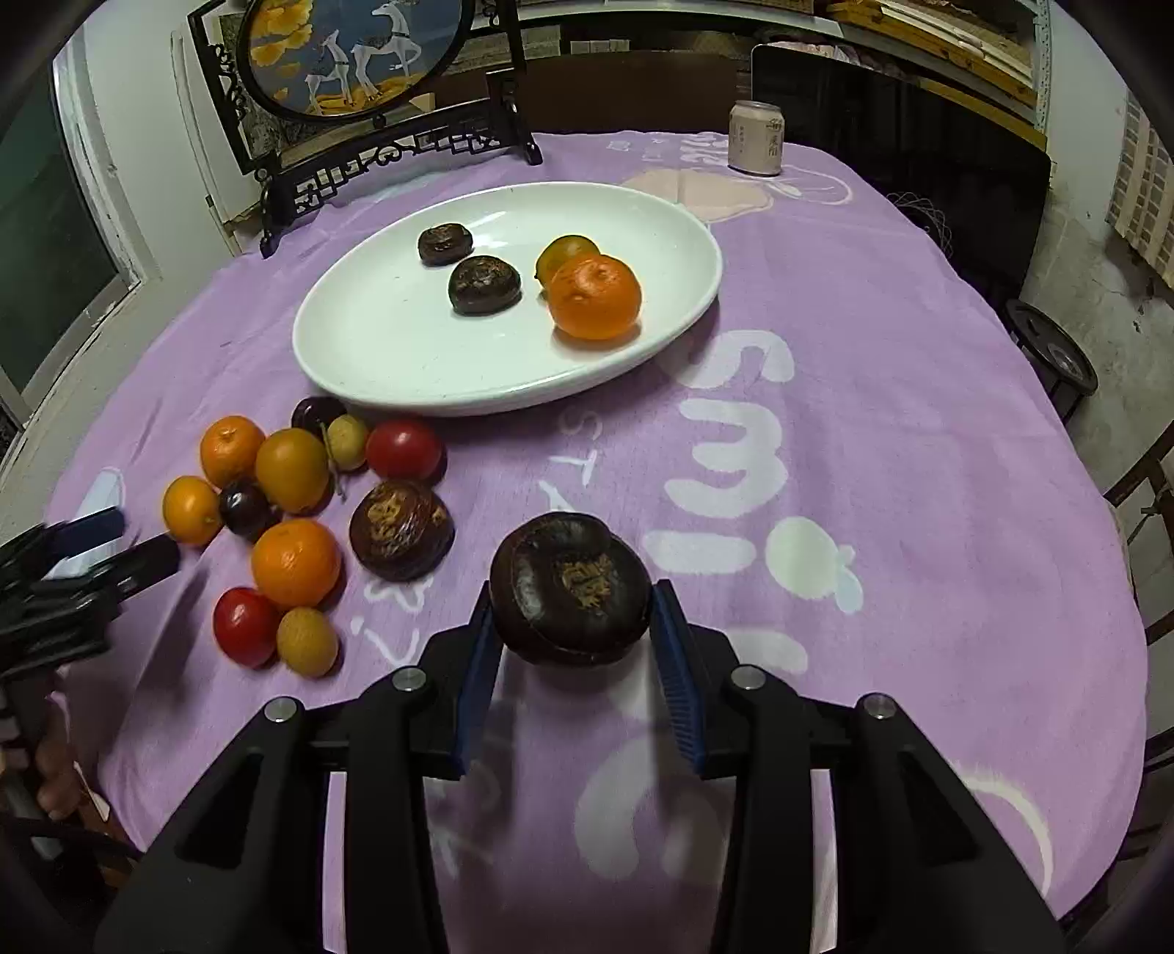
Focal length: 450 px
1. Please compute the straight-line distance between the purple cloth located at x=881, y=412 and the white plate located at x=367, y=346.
28.1 cm.
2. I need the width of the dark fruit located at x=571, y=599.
3.9 cm.
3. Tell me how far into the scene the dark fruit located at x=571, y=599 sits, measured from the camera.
10.1 cm.
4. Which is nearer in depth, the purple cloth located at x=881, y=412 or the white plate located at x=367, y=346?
The purple cloth.
